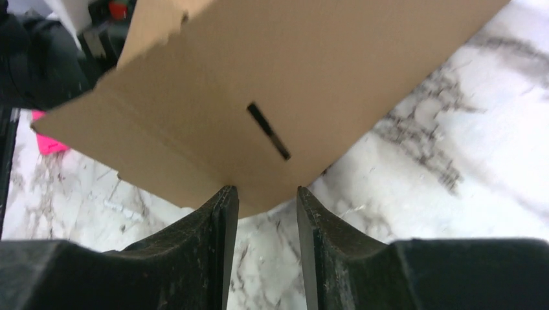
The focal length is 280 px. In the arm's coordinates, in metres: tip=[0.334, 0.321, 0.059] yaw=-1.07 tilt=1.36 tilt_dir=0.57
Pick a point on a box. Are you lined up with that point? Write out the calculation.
Box: at (248, 87)
Going straight down, the gripper lands at: (290, 215)
Offset right in the picture ≈ 0.012 m, ignoring height (the point only appears left of the landing spot because of the viewpoint)
Offset up in the picture ≈ 0.023 m
Picture right, in the arm's axes = (cos(yaw), sin(yaw)) = (cos(-1.07), sin(-1.07)) = (0.480, -0.877)
Picture up, in the arm's axes = (-sin(yaw), cos(yaw)) = (0.877, 0.480)
Move = offset right × picture right + offset up × picture up = 0.012 × (0.480, -0.877) + 0.023 × (0.877, 0.480) = (0.026, 0.001) m
Target = tip + move = (0.334, 0.321) + (0.026, 0.001) = (0.360, 0.322) m
Distance to move = √(0.026² + 0.001²) = 0.026 m
Lined up (within 0.02 m)? 0.026 ≥ 0.02, so no
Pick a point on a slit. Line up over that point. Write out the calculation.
Slit: at (254, 111)
Going straight down, the gripper lands at: (290, 215)
Offset right in the picture ≈ 0.009 m, ignoring height (the point only appears left of the landing spot because of the viewpoint)
Offset up in the picture ≈ 0.021 m
Picture right, in the arm's axes = (cos(yaw), sin(yaw)) = (cos(-1.07), sin(-1.07)) = (0.480, -0.877)
Picture up, in the arm's axes = (-sin(yaw), cos(yaw)) = (0.877, 0.480)
Move = offset right × picture right + offset up × picture up = 0.009 × (0.480, -0.877) + 0.021 × (0.877, 0.480) = (0.023, 0.002) m
Target = tip + move = (0.334, 0.321) + (0.023, 0.002) = (0.357, 0.323) m
Distance to move = √(0.023² + 0.002²) = 0.023 m
Lined up before moving (within 0.02 m)? 0.023 ≥ 0.02, so no
